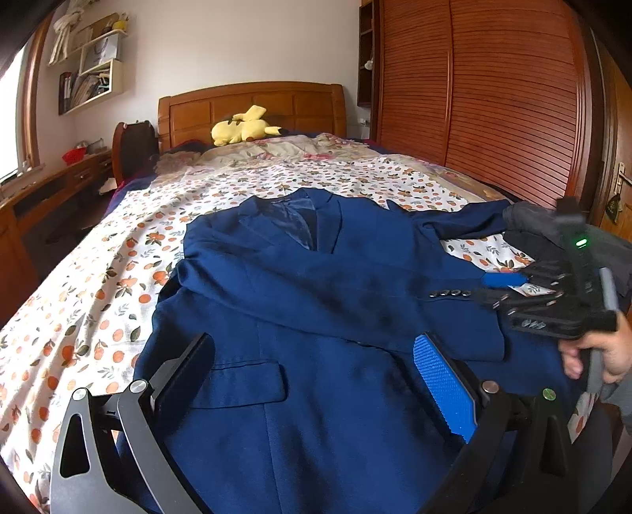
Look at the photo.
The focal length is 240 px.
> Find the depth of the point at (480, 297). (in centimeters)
The point at (480, 297) sits about 21.7 centimeters away.
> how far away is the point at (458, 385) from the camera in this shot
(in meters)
I'd say 0.067 meters.
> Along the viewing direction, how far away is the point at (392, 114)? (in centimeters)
The depth is 135.0 centimeters.
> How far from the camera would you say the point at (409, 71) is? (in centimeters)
Its depth is about 103.8 centimeters.
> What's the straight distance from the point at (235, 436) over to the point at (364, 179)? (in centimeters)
84.4 centimeters or so.
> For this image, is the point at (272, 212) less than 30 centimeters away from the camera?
No.
